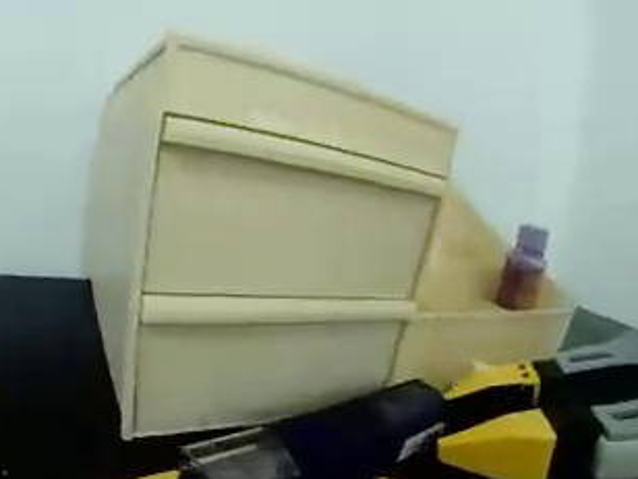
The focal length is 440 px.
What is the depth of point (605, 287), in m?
0.60
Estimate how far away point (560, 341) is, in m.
0.32
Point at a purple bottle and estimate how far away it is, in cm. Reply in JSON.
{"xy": [527, 262], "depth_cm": 31.5}
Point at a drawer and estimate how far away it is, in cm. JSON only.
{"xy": [259, 214], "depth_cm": 15.2}
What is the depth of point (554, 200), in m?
0.63
